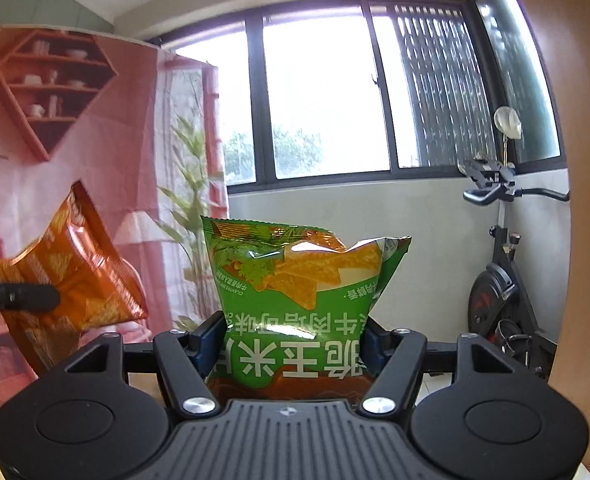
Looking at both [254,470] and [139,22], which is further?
[139,22]

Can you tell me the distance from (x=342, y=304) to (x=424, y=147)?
1837mm

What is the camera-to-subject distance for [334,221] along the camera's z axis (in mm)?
1580

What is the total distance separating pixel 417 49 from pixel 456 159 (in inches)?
30.34

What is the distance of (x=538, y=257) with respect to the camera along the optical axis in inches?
44.32

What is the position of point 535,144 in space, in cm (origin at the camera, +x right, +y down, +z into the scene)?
(136.6, -53.9, 128.4)

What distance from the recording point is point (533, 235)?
1150 millimetres

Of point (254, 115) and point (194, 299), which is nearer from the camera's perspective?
point (194, 299)

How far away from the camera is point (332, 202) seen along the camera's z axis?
5.200ft

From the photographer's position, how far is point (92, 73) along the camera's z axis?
860 mm

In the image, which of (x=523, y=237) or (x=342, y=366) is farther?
(x=523, y=237)

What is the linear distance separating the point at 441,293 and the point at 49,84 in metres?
2.050

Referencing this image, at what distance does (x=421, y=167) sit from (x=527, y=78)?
93.2 centimetres

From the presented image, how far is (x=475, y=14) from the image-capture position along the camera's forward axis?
4.621 feet

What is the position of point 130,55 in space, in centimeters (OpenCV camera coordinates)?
(-68.9, -78.4, 99.1)

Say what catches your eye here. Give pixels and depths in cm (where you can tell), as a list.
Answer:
- exercise bike [500, 281]: 108.1 cm
- green corn chip bag [303, 294]: 11.2 cm
- window [315, 100]

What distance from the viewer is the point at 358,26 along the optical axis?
1.646 meters

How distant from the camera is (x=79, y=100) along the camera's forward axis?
0.840m
